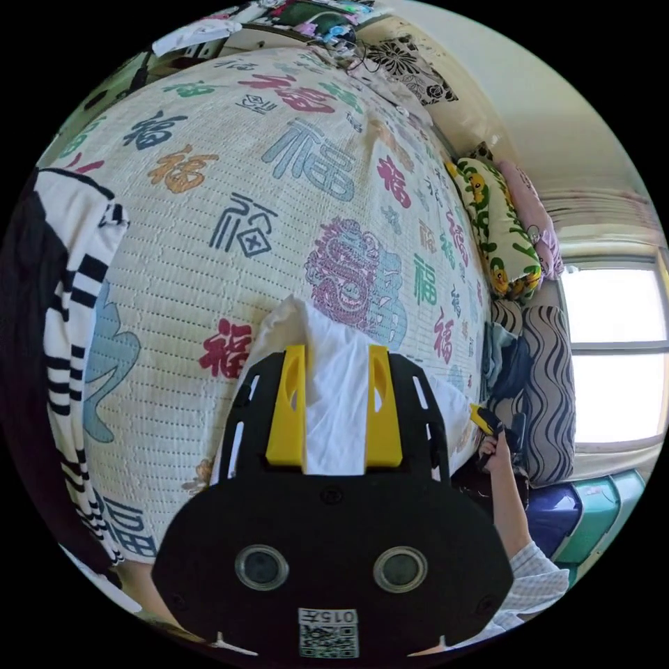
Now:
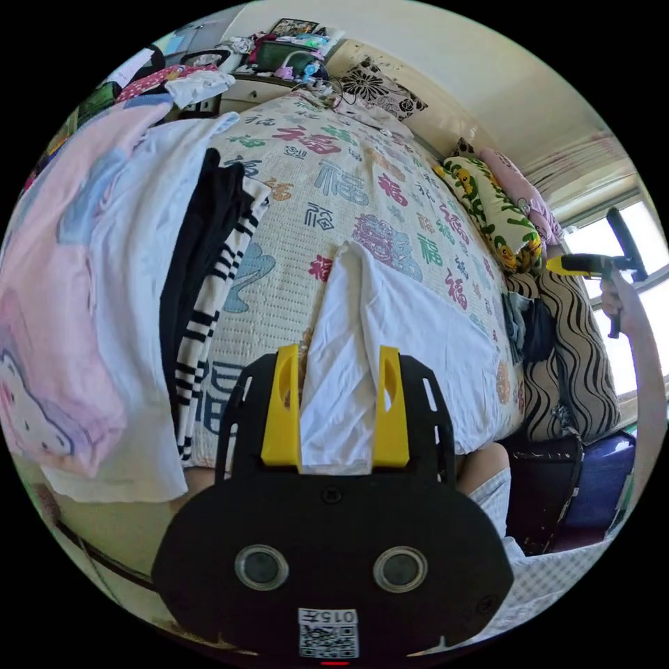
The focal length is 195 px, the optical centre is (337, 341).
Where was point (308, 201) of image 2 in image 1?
[234, 190]
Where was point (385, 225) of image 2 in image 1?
[371, 240]
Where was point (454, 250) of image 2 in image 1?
[453, 278]
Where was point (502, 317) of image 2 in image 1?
[480, 353]
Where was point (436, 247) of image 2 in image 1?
[434, 275]
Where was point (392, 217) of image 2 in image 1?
[385, 226]
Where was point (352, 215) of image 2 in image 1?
[316, 221]
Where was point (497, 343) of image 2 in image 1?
[469, 389]
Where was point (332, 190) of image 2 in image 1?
[294, 169]
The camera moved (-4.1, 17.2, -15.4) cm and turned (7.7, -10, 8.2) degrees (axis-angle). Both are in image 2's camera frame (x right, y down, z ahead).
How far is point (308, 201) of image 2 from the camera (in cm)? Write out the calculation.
Match in image 1: (234, 190)
Lens distortion: too large to triangulate
Depth by eye ≈ 35.2 cm
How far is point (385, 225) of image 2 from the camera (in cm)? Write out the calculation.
Match in image 1: (371, 240)
Lens distortion: too large to triangulate
Depth by eye ≈ 45.6 cm
